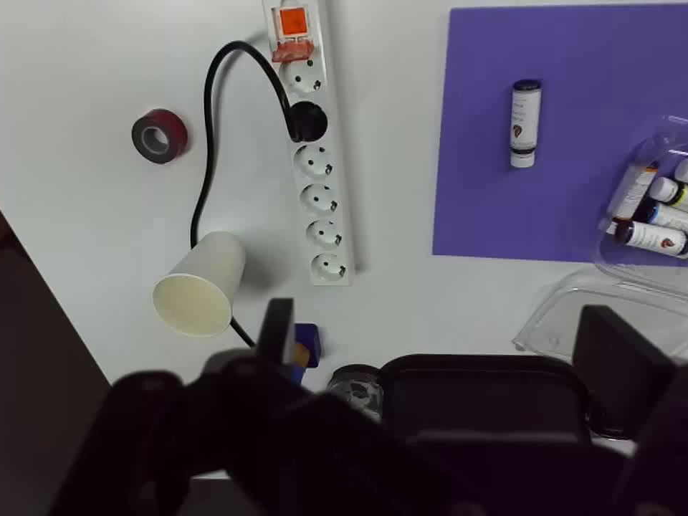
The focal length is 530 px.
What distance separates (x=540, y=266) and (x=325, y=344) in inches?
11.66

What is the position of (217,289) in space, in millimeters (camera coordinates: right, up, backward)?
(-131, -33, -544)

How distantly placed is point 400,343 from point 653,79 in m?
0.407

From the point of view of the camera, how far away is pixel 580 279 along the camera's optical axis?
1.972 ft

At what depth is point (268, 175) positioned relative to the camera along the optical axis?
582 mm

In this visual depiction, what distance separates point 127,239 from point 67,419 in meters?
0.723

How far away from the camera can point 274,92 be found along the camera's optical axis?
1.726 feet

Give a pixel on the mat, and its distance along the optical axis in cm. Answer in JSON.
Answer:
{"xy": [487, 214], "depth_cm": 57.0}

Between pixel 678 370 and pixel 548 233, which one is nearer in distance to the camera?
pixel 678 370

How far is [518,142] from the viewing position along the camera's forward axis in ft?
1.634

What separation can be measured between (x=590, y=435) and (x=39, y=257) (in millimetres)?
756

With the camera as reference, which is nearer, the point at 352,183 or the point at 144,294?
the point at 352,183

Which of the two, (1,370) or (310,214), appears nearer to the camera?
(310,214)

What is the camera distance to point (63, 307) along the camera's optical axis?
746 mm

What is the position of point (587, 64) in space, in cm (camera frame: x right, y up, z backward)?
(21.7, 17.3, -47.3)

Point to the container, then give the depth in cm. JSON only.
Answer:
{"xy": [609, 261], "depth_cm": 58.3}

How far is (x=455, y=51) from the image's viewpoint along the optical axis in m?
0.481

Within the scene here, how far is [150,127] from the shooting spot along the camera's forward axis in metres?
0.542

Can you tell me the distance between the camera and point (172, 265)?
67.2 centimetres

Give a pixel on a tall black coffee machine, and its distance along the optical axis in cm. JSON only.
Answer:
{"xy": [487, 393], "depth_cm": 67.0}
